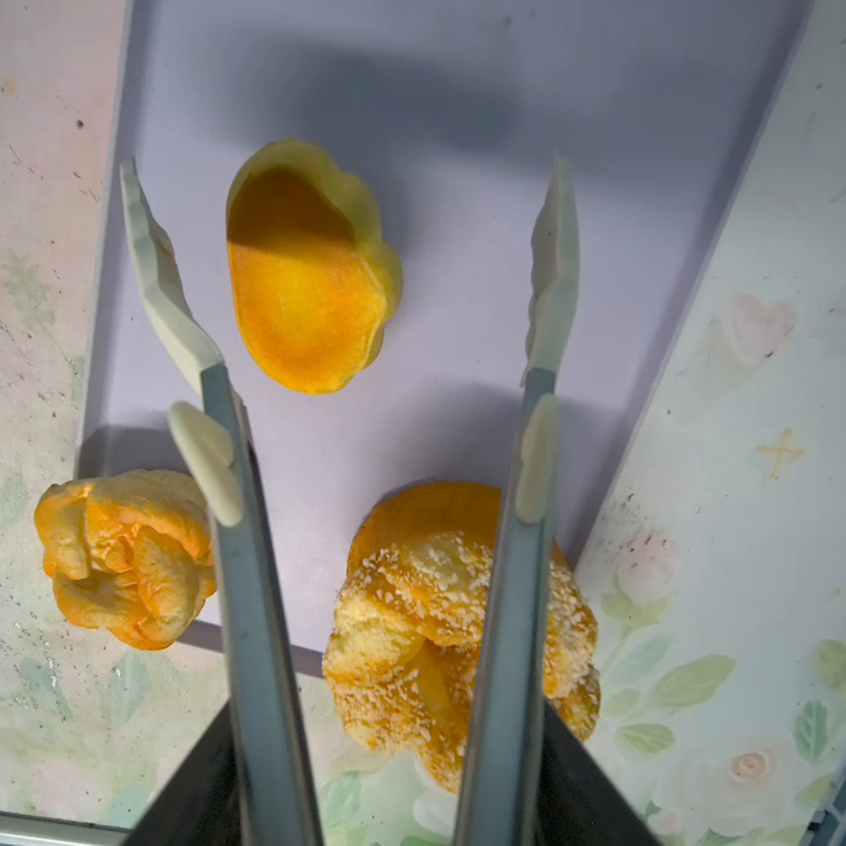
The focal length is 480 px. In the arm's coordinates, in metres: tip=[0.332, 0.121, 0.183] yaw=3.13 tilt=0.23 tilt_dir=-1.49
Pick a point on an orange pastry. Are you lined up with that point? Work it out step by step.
Orange pastry: pixel (124, 536)
Going straight down, the gripper lands at: (379, 464)
Gap right in the image ≈ -0.122 m
Gap up in the image ≈ -0.023 m
Image right, in the arm's axes = (cos(yaw), sin(yaw)) = (cos(3.13), sin(3.13)) = (-1.000, 0.012)
Image up, in the arm's axes = (-sin(yaw), cos(yaw)) = (-0.012, -1.000)
Move = gap right × image right + gap up × image up = -0.122 × (-1.000, 0.012) + (-0.023) × (-0.012, -1.000) = (0.122, 0.022) m
Target = tip + move = (0.332, 0.121) + (0.122, 0.022) = (0.454, 0.143) m
Length of the move = √(0.122² + 0.022²) = 0.124 m
Lined up (within 0.02 m)? 0.124 ≥ 0.02, so no
